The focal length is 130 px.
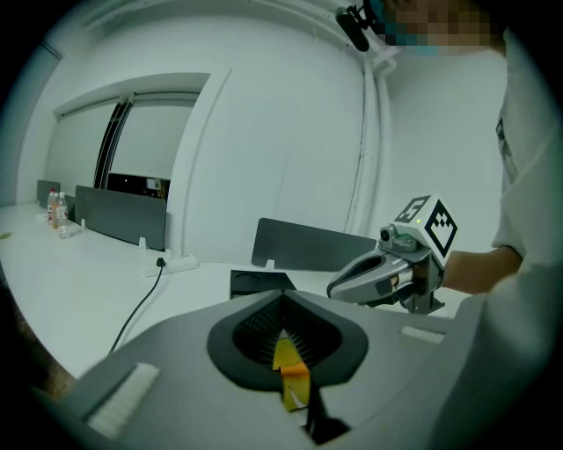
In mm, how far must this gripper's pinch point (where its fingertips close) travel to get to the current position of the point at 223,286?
422

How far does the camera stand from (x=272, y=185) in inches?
27.15

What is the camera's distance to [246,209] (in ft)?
2.209

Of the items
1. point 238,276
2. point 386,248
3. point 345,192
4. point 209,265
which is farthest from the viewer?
point 345,192

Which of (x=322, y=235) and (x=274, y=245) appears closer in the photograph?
(x=274, y=245)

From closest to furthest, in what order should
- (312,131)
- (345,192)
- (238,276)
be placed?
(238,276) → (312,131) → (345,192)

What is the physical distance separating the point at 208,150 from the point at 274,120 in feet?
1.296

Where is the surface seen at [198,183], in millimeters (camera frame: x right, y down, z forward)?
(-417, -205, 586)

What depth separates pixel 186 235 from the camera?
0.606 metres

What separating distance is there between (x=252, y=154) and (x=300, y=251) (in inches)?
22.20

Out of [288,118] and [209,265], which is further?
[288,118]

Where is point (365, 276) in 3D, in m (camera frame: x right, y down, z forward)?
(0.101, 0.063, 0.139)

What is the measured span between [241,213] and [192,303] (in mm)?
465

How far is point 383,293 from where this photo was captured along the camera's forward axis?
0.123m

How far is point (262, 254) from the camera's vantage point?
2.031 feet

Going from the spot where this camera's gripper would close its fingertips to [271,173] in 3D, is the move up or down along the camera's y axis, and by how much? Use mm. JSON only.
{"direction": "up", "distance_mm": 323}

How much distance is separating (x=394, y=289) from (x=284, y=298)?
0.135m

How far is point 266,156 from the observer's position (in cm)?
65.8

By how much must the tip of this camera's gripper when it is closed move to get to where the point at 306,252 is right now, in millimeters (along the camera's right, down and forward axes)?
(121, 96, 564)

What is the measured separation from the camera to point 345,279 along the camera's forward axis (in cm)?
15.6

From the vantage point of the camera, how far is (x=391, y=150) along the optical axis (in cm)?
77.2

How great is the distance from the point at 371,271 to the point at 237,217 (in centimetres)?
63.2

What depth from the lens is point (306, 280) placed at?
60.2cm

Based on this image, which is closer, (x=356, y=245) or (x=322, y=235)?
(x=322, y=235)

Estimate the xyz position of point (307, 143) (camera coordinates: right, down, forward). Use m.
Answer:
(0.151, -0.474, 0.704)

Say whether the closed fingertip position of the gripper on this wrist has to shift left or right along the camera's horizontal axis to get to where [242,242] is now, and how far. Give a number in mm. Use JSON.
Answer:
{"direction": "left", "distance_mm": 219}

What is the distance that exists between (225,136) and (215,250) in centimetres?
60.1
